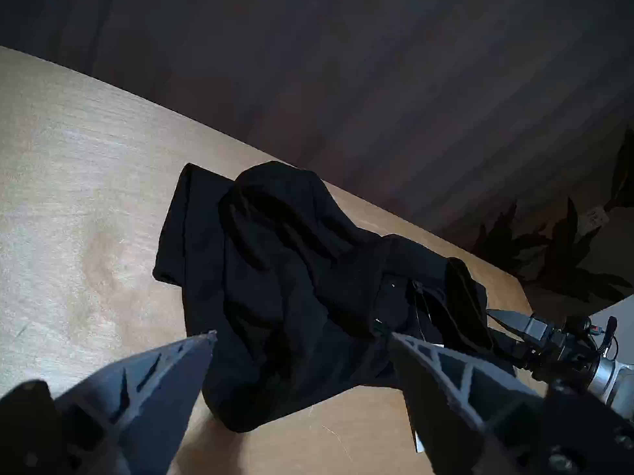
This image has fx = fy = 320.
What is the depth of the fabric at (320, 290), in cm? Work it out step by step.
Physical size ≈ 20.3 cm
Edges: (283, 164), (350, 387)
Apparent size = √((350 − 283)² + (387 − 164)²) = 233 px
Depth = focal length × physical size ÷ apparent size = 320 × 20.3 ÷ 233 = 27.9 cm
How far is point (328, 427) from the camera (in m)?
0.242
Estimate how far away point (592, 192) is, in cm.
109.3
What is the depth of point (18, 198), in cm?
18.0
